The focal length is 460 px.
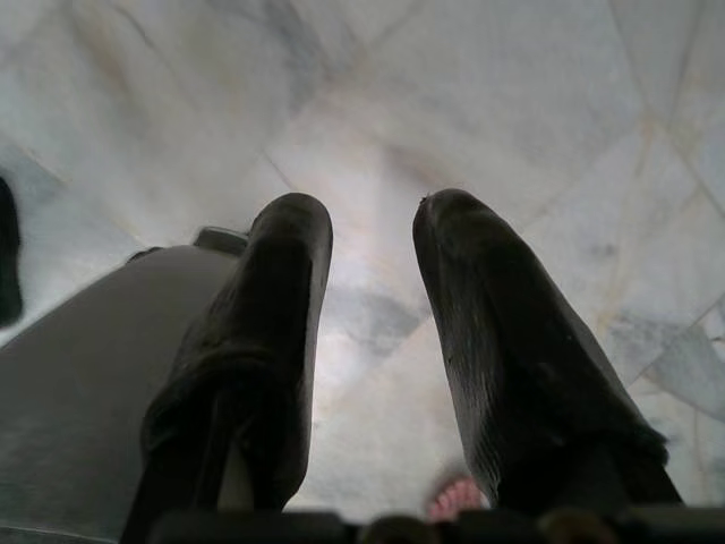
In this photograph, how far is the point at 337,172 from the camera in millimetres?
611

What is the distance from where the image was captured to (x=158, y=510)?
63mm

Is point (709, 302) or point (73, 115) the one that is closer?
point (73, 115)

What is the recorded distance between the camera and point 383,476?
2.234ft

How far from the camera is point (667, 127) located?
0.658 metres

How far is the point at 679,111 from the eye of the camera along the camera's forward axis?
0.659m

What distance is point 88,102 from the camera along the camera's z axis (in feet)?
1.865

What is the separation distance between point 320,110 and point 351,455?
1.604ft

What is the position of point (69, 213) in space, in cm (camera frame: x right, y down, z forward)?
(-36.9, -6.5, 57.7)

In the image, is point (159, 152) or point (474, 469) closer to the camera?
point (474, 469)

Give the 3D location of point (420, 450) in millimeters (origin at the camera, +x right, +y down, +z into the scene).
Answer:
(87, 277, 685)

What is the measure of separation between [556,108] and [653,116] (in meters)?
0.148

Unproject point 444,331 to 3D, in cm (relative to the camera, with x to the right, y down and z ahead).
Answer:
(1.6, 1.3, 8.9)

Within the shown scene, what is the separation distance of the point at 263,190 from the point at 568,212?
1.389ft

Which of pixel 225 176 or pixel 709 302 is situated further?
pixel 709 302

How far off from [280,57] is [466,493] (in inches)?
27.20

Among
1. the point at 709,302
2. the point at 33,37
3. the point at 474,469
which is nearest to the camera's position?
the point at 474,469

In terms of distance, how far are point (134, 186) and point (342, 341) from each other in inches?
13.57

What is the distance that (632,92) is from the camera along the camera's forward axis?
0.647 metres

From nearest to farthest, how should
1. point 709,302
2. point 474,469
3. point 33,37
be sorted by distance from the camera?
point 474,469 < point 33,37 < point 709,302

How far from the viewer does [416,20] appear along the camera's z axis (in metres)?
0.605

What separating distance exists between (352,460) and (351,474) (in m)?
0.021

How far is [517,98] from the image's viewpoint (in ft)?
2.054
